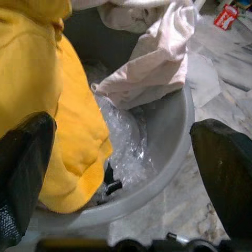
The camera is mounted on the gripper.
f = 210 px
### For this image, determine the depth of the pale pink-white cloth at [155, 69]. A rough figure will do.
29 centimetres

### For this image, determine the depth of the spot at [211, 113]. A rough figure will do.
117 centimetres

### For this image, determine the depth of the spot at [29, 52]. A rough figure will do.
16 centimetres

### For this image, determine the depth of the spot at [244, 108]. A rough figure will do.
128 centimetres

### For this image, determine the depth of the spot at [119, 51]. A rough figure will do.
36 centimetres

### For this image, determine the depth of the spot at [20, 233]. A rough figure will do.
7 centimetres

